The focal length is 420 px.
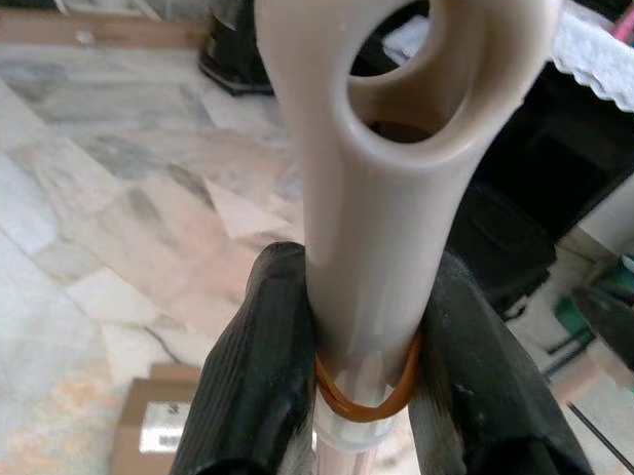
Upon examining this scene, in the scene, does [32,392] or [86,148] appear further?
[86,148]

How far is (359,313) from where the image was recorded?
0.211ft

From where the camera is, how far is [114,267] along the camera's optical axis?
96.7 centimetres

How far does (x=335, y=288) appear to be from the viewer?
0.06 meters

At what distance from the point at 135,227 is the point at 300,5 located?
43.13 inches

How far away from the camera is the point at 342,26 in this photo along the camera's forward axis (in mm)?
61

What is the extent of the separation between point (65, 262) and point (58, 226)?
0.11 metres

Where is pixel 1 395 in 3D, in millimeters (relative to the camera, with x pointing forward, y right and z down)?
(748, -557, 280)

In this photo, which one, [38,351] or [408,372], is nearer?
[408,372]

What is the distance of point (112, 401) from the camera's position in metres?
0.80

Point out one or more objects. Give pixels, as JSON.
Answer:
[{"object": "orange rubber band", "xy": [363, 412]}]

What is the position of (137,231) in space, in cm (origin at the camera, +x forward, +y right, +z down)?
(104.9, -44.9, -1.6)

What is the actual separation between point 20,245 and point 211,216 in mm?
440

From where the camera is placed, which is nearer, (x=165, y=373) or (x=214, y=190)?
(x=165, y=373)

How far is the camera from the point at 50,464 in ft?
2.31

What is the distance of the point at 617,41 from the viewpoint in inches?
43.07

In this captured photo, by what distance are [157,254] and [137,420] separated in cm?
40.7

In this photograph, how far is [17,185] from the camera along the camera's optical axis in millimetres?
1018
